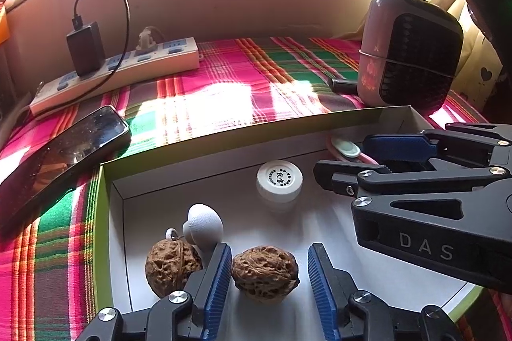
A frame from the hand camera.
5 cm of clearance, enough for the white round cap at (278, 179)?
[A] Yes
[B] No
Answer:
A
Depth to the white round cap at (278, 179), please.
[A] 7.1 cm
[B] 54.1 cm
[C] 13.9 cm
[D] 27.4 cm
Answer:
C
